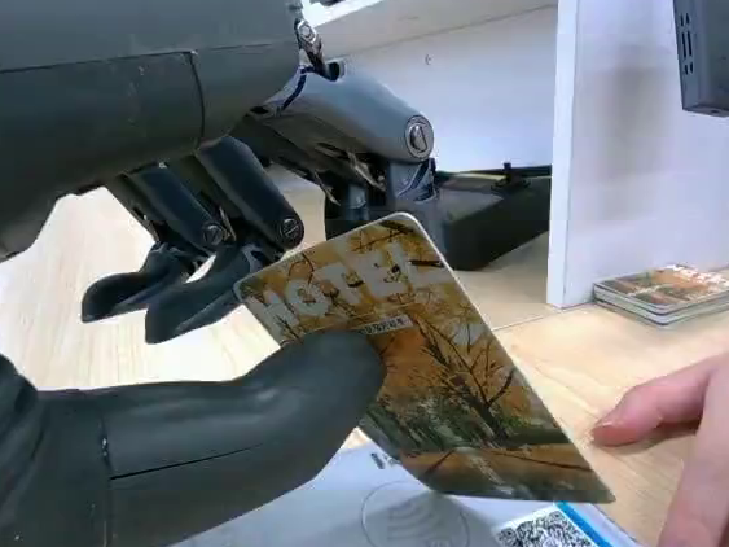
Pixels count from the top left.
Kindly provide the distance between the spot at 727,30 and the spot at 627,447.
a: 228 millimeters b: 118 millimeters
a
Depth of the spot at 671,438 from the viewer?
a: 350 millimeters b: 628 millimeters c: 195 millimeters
c
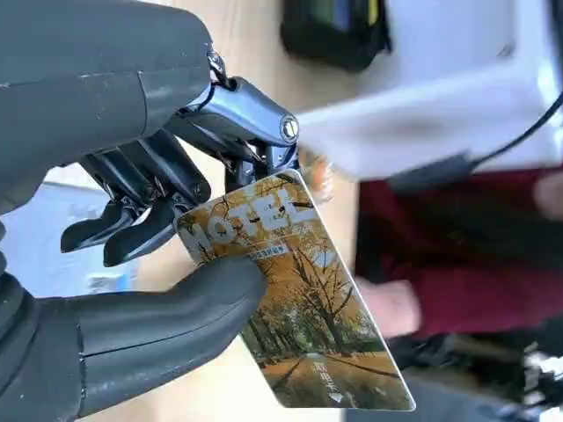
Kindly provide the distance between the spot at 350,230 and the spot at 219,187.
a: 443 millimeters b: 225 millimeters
b
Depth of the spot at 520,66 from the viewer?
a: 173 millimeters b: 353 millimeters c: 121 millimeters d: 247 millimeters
d
